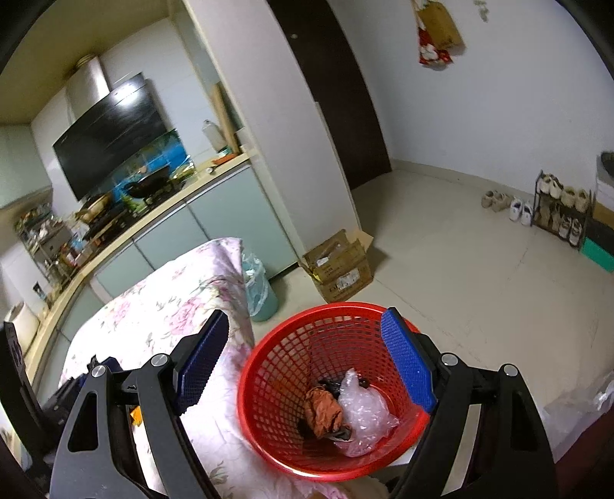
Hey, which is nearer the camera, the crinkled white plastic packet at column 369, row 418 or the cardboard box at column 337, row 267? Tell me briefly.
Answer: It looks like the crinkled white plastic packet is nearer.
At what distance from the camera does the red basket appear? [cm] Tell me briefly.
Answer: About 29.9 cm from the camera.
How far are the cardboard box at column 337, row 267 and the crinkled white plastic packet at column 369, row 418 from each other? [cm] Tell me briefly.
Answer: Just about 82.7 cm.
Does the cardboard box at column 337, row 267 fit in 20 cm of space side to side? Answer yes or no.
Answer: no
